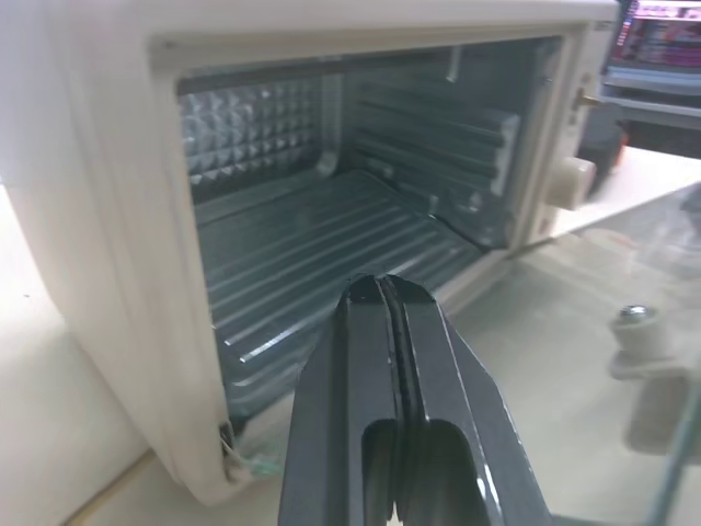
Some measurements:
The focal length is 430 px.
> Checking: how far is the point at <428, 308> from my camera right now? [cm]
~7.9 cm
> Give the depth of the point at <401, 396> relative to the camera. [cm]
~6.4 cm
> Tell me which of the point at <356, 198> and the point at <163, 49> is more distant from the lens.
the point at <356, 198>
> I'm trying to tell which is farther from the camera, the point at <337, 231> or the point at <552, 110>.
the point at <337, 231>
